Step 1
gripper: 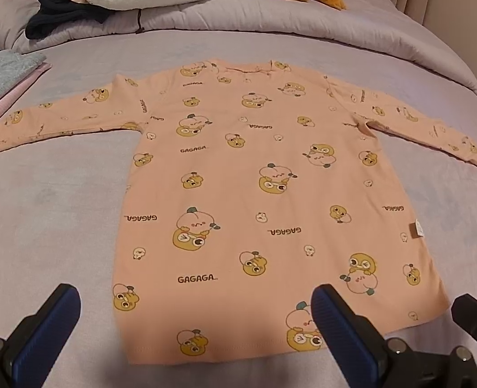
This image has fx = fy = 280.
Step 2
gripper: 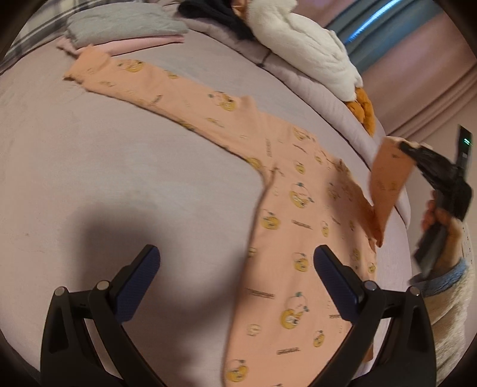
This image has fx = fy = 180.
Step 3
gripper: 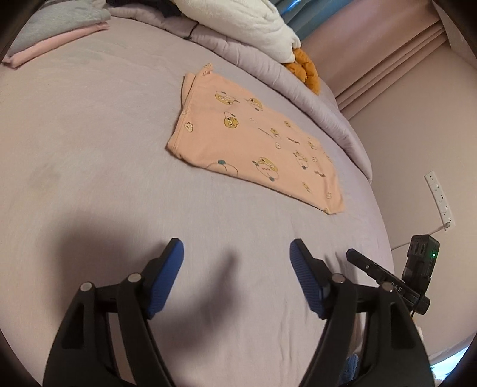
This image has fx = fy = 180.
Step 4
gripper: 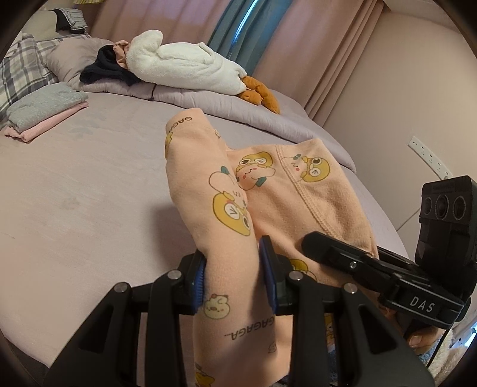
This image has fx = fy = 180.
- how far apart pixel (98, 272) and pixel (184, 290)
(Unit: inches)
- 6.6 in
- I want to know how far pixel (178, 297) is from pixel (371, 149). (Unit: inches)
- 62.0 in
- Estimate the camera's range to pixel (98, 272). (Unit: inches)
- 6.0 in
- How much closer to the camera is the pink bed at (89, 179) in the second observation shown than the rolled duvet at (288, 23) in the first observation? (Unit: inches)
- 17.5 in
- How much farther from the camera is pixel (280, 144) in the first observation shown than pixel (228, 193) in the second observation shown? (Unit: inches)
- 6.0 in
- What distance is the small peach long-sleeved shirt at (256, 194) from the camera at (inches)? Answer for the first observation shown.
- 12.2 in
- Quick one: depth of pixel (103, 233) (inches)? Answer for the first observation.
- 10.5 in
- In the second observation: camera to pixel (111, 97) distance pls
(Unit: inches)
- 6.7 in
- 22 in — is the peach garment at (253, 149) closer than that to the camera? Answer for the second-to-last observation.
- yes
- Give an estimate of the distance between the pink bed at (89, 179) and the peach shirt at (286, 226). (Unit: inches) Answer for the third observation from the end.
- 8.8 in
